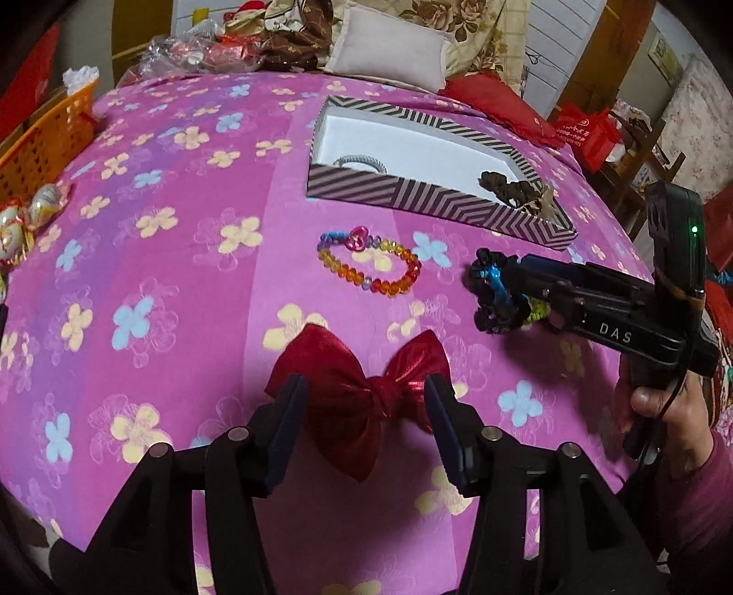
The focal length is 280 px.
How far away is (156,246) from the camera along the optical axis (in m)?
0.179

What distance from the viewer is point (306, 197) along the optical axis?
0.240 metres

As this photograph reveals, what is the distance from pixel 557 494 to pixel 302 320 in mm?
162

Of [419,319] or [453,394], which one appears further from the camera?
[419,319]

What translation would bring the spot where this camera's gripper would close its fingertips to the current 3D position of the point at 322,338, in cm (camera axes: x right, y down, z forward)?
(-2.3, -1.8, 1.6)

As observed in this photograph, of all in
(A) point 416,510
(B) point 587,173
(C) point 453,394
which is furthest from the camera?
(B) point 587,173

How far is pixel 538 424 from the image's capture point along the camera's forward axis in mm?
171

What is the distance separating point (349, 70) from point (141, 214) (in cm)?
81.2

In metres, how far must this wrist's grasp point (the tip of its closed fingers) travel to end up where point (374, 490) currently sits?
0.066

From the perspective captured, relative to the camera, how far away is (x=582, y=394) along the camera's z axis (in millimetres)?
195

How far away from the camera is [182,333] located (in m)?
0.152

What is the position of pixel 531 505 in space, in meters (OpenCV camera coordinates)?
(0.116, 0.141, 0.137)

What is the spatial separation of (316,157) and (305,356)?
0.236 metres

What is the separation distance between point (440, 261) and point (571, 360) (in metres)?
0.159

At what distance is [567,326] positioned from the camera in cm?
13.5

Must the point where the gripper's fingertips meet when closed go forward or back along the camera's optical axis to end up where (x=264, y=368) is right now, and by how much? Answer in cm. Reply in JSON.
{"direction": "forward", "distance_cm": 2.4}

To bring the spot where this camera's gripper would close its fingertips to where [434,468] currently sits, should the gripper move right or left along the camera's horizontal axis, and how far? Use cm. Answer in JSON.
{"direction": "right", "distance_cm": 4.1}

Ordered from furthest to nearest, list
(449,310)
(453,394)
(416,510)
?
(449,310)
(416,510)
(453,394)

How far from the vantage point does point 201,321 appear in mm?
160

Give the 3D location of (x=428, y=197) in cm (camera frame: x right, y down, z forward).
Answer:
(5.7, -10.1, 24.3)

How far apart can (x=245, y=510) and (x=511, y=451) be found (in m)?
0.072

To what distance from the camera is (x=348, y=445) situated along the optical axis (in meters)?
0.119

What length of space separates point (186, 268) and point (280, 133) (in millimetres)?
233

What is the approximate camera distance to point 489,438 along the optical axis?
72 millimetres

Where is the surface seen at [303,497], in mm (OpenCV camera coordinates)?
(-34, 101, 122)

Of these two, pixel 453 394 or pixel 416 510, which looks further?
pixel 416 510

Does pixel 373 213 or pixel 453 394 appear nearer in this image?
pixel 453 394
